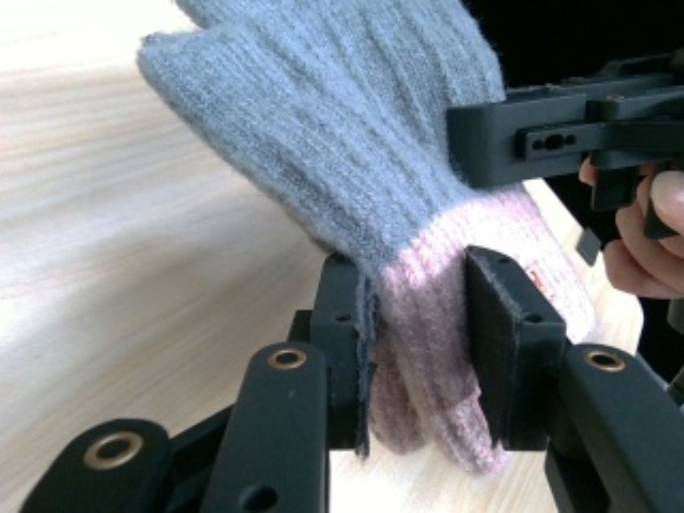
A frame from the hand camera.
how much deeper in the frame is the surface at (244, 358) than the point at (426, 353)
No need to be exact. Reply in plain English.
About 10 cm further away.
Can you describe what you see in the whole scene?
A soft ribbed knit item, part blue-grey and part pink, lies between the black jaws of my gripper above a light wood-grain surface. Another black gripper-like device reaches in from the right, with a person's fingers visible next to it. The background at the upper right is very dark.
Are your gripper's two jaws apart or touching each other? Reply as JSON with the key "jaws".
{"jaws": "apart"}
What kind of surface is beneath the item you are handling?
A light wood-grain tabletop
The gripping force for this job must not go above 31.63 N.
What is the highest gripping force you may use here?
The highest gripping force I may use is 31.63 N.
